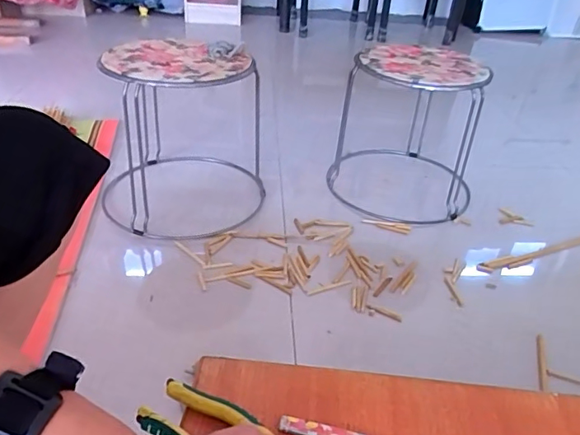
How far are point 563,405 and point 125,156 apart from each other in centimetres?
94.7

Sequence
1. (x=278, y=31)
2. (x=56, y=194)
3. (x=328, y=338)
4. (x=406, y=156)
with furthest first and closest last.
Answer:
(x=278, y=31) → (x=406, y=156) → (x=328, y=338) → (x=56, y=194)

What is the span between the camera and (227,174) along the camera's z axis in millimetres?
2662

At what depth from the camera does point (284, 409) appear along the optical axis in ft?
1.376

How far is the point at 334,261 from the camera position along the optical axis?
0.973 meters

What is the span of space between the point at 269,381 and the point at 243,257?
529 millimetres

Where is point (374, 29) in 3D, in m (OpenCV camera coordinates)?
(0.456, -1.013, 2.625)

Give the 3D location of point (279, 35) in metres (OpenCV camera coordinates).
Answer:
(-0.057, -1.033, 2.791)

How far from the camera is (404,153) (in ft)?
4.640

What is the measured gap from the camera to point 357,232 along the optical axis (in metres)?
1.118

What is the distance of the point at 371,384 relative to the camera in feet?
1.486

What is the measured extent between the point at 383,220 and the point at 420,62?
1.189ft

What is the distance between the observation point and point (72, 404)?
0.290 meters

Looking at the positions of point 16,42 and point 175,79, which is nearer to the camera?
point 175,79

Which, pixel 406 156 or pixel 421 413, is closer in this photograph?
pixel 421 413

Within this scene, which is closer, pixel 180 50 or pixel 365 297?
pixel 365 297

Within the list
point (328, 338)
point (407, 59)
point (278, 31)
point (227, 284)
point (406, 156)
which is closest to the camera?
point (328, 338)

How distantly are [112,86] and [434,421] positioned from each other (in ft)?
5.824

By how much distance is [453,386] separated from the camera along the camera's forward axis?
1.492 ft

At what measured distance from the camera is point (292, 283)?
91.1 centimetres

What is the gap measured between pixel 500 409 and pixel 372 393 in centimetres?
11.6

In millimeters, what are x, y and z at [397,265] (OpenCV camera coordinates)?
(214, 96, 968)

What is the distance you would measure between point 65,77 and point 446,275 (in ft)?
5.521
